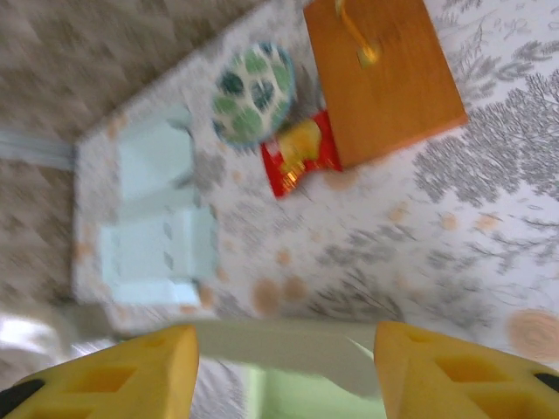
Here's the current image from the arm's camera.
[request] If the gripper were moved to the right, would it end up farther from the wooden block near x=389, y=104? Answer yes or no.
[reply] no
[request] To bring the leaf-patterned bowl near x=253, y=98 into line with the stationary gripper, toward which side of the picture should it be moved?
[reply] right
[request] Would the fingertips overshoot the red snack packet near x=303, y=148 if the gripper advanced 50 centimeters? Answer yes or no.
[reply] yes
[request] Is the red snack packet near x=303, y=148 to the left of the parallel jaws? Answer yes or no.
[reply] no
